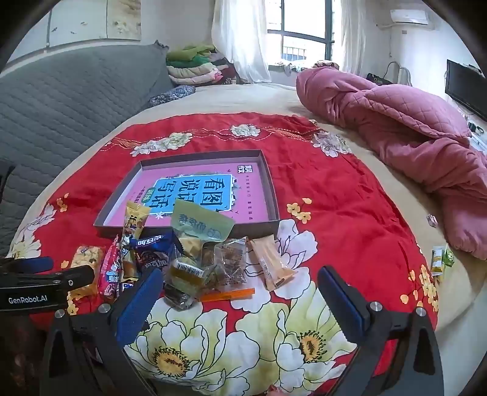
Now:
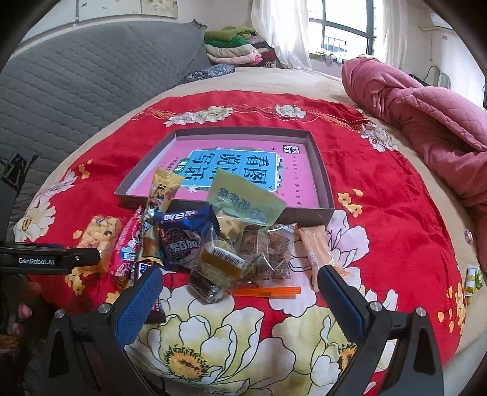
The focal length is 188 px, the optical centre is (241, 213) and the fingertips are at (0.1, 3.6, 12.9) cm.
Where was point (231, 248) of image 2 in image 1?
[192, 262]
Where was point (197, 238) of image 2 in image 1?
[165, 257]
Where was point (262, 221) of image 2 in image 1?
[217, 238]
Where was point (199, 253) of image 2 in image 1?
[168, 269]
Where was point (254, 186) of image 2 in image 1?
[208, 210]
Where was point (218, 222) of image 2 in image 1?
[181, 243]
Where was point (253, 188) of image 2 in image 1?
[207, 211]
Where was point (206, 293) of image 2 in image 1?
[178, 301]
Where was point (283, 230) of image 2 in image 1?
[236, 243]
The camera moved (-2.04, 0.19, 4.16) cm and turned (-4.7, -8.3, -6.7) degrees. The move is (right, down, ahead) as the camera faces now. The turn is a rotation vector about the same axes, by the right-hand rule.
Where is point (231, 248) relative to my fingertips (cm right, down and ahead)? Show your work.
Same point in image 1: (192, 262)
Lens distortion: too large to triangulate
Depth by eye ≈ 16.0 cm
Right of the camera = (x − centre x) × depth / focal length = (231 − 241) × 16.0 / 188 = -0.9 cm
Down from the camera = (y − centre y) × depth / focal length = (248 − 213) × 16.0 / 188 = 3.0 cm
From the fingertips = (right, down, depth) − fingertips = (-0.9, 3.0, 16.0) − (0.1, 3.6, 12.9) = (-1.0, -0.6, 3.1) cm
Between the fingers? no
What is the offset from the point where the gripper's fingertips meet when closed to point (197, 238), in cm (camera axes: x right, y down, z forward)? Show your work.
Same point in image 1: (165, 257)
Lens distortion: small
With the camera's turn undone = (165, 257) rotated by (4.7, 8.3, 6.7) degrees = (192, 232)
Parallax in y = 232 − 238 = -6 px, too small to triangulate
Depth by eye ≈ 17.0 cm
Right of the camera = (x − centre x) × depth / focal length = (197 − 241) × 17.0 / 188 = -4.0 cm
Down from the camera = (y − centre y) × depth / focal length = (238 − 213) × 17.0 / 188 = 2.3 cm
From the fingertips = (right, down, depth) − fingertips = (-4.0, 2.3, 17.0) − (0.1, 3.6, 12.9) = (-4.1, -1.3, 4.1) cm
Between the fingers? no
